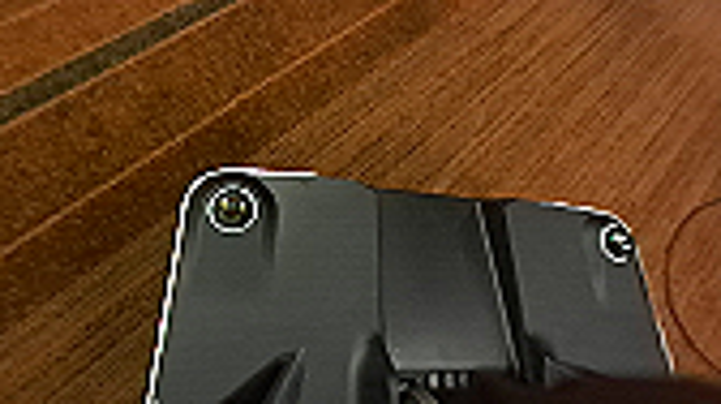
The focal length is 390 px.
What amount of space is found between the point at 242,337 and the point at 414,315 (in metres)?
0.20

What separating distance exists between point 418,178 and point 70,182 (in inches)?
24.90

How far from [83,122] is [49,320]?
0.33 meters

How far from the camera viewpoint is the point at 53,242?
614 millimetres

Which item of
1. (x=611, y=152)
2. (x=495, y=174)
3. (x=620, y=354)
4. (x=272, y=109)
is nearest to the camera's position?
(x=620, y=354)

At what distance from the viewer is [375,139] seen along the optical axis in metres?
0.83

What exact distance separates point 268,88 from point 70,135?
1.148 ft

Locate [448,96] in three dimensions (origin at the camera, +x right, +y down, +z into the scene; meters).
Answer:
(0.208, -0.248, 0.916)

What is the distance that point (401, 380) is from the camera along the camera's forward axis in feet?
1.28

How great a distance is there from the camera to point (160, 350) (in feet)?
1.16

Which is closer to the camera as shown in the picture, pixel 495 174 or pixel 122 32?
pixel 122 32

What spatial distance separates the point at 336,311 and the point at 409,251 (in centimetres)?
14.0

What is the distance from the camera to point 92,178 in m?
0.65

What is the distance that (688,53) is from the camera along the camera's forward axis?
1250 mm

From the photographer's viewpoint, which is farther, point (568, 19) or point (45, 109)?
point (568, 19)

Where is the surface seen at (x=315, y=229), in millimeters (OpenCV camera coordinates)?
(-50, 31, 436)

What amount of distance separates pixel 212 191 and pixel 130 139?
378 mm

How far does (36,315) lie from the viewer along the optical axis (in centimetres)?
58.4

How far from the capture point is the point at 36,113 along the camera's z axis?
2.153ft

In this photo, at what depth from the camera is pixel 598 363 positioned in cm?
49.0

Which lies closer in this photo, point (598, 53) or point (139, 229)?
point (139, 229)

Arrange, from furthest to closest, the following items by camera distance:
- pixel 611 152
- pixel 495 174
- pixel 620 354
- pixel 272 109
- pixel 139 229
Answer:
pixel 611 152 > pixel 495 174 > pixel 272 109 > pixel 139 229 > pixel 620 354

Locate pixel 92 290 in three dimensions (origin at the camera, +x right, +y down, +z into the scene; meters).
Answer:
(-0.420, 0.138, 0.612)
